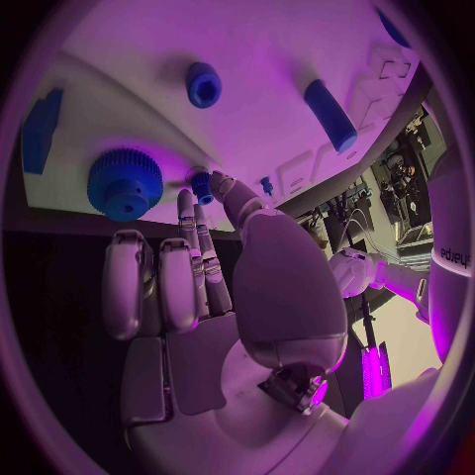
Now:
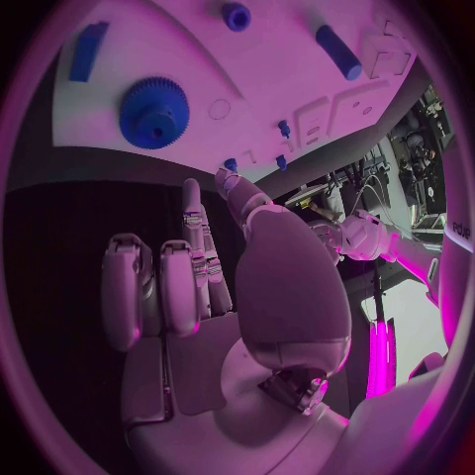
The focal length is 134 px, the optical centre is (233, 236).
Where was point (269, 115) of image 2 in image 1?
[251, 175]
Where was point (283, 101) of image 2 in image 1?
[265, 160]
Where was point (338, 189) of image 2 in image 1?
[323, 219]
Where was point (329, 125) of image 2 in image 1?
[312, 174]
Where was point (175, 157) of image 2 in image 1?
[153, 218]
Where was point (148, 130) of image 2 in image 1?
[118, 207]
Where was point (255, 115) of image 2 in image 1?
[236, 176]
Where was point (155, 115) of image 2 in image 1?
[123, 195]
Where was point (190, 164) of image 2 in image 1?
[169, 223]
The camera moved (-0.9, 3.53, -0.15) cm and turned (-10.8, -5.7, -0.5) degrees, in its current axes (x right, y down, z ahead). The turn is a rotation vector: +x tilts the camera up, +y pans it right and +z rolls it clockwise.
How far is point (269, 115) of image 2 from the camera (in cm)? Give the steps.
Same point in image 1: (251, 175)
Lens distortion: too large to triangulate
Estimated depth ≈ 13.9 cm
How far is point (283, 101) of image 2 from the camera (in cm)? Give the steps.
Same point in image 1: (265, 160)
Lens distortion: too large to triangulate
Estimated depth ≈ 12.0 cm
